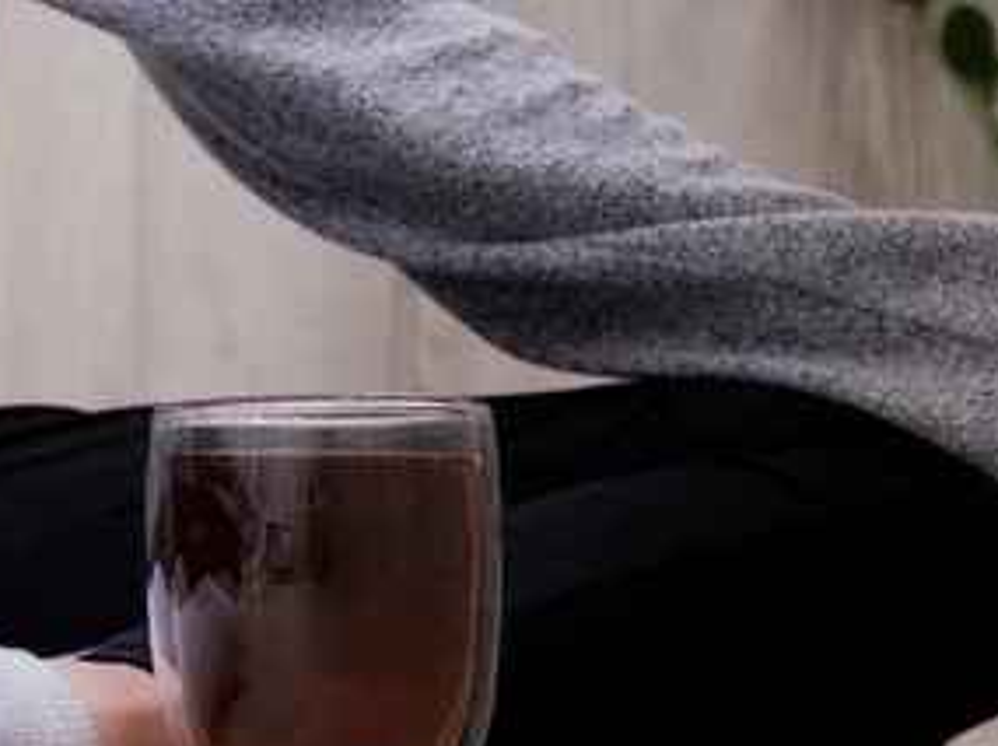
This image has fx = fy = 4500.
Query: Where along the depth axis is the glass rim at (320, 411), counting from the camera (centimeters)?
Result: 120.2 cm
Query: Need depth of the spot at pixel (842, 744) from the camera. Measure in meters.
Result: 1.460 m
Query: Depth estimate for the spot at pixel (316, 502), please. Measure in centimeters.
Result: 120.0 cm
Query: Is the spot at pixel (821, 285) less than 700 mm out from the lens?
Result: no
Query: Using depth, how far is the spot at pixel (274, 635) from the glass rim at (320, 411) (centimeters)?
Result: 6.1 cm
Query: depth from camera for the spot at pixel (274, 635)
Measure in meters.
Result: 1.207 m
